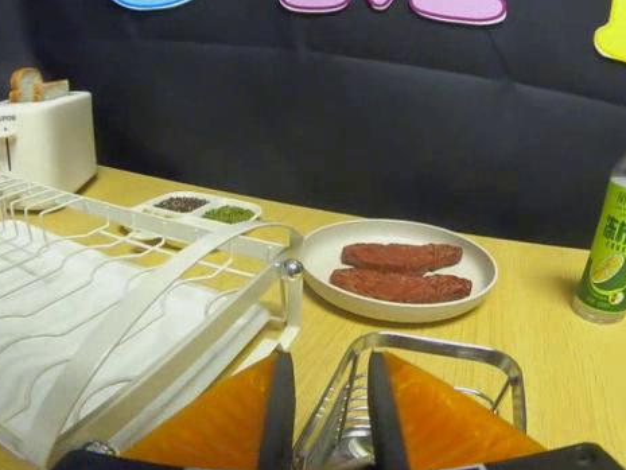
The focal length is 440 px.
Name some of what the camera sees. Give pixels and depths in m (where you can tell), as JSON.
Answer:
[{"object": "pale dish", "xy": [399, 268], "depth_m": 0.437}, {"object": "small tray", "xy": [203, 209], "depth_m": 0.580}, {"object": "wire basket", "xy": [349, 408]}, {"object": "white toaster", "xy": [39, 140], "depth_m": 0.482}, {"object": "white dish rack", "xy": [42, 309], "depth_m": 0.306}, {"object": "green-labelled bottle", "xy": [623, 225], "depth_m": 0.316}]

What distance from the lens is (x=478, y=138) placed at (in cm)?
61.3

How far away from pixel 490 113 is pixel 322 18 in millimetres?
308

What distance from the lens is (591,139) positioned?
570 millimetres

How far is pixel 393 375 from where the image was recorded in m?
0.130

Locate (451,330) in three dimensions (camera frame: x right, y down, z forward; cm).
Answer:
(11.7, 9.7, 35.8)

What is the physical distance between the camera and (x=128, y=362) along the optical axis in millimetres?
263

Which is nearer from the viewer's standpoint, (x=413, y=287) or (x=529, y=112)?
(x=413, y=287)

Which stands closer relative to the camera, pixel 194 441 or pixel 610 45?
pixel 194 441

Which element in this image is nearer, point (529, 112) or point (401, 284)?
point (401, 284)

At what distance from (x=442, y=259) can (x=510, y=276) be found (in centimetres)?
8.4

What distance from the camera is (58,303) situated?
1.043ft

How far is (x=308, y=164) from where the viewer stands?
694 millimetres

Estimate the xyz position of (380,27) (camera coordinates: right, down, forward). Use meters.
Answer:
(0.099, -0.351, 0.582)

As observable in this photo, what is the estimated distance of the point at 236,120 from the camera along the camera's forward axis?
69.6 cm

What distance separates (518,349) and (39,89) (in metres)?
0.690

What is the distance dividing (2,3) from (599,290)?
1.282 metres

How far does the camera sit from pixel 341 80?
2.062 feet
